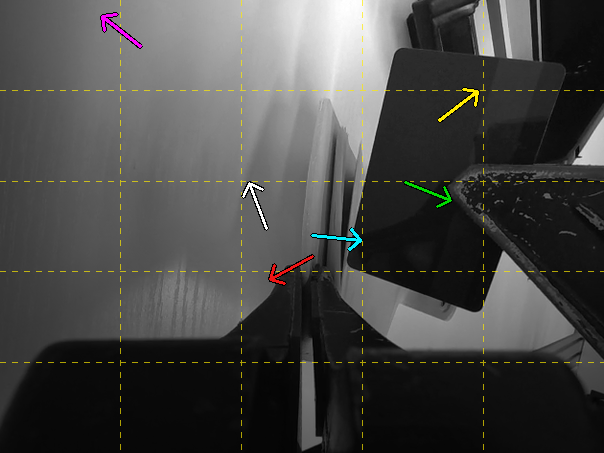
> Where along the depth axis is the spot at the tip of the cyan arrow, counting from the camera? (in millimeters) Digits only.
146
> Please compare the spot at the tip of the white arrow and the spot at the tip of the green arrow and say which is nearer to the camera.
spot at the tip of the green arrow
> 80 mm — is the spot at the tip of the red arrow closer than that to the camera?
no
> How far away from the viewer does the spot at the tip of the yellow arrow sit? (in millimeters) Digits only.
120
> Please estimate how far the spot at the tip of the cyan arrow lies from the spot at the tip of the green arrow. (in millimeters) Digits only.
37
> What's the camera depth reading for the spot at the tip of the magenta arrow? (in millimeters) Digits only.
125
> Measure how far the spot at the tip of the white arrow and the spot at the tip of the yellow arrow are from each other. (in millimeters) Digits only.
100
